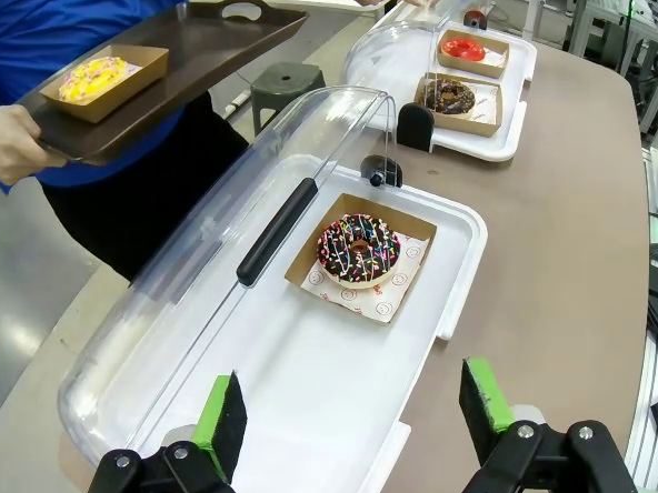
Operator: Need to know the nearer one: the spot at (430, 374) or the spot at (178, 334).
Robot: That's the spot at (178, 334).
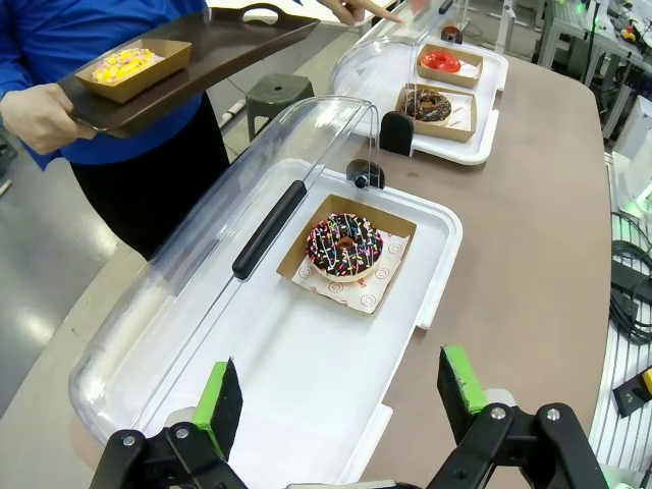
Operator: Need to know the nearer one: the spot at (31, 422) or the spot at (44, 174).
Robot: That's the spot at (31, 422).
